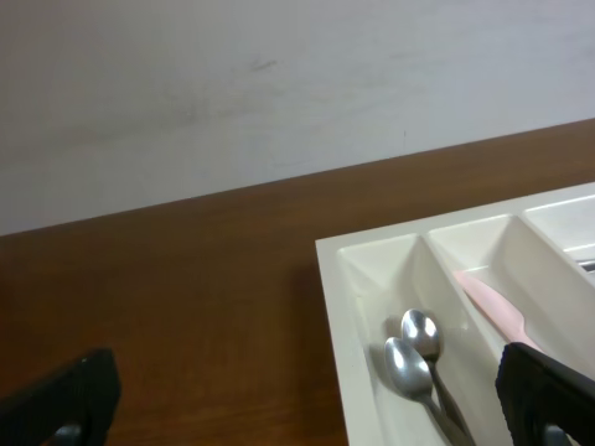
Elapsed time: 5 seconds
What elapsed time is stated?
The stated elapsed time is 5 seconds.

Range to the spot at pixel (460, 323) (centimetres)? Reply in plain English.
I'd say 27.2 cm.

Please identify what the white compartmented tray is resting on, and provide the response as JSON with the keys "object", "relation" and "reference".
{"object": "white compartmented tray", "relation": "on", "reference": "dark brown wooden surface"}

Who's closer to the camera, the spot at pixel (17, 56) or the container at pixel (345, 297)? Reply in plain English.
The container at pixel (345, 297), it seems.

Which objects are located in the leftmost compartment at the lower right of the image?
Two metal spoons

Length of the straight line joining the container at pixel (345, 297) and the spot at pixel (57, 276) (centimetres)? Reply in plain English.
40.1 cm

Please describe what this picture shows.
The picture shows a white divided tray containing metal spoons and a pink item on a dark brown wooden surface, with a pale wall behind it and black gripper tips at the lower edges.

